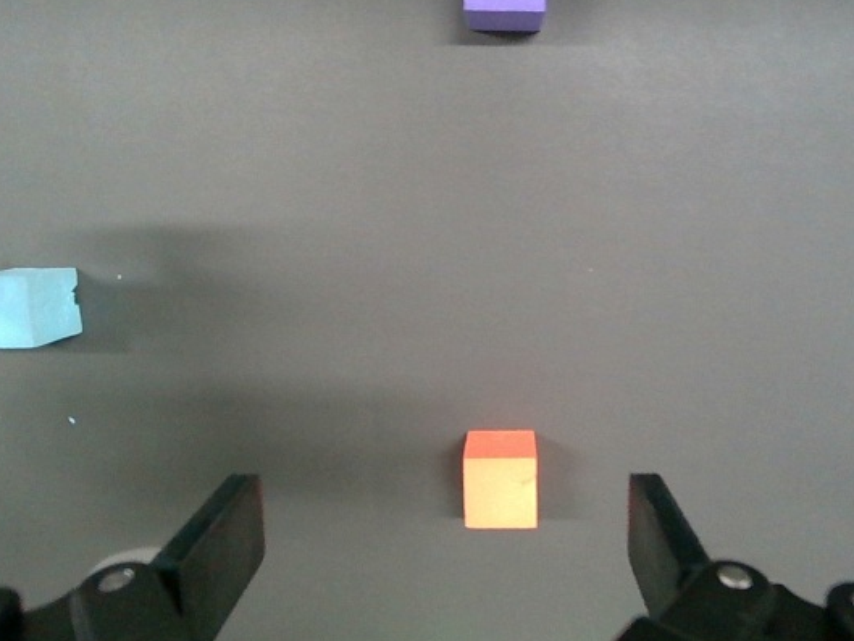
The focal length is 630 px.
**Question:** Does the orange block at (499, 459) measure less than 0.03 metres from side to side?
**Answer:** no

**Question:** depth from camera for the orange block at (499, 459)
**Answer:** 0.522 metres

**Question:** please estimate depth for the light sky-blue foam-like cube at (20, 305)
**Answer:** 0.527 metres

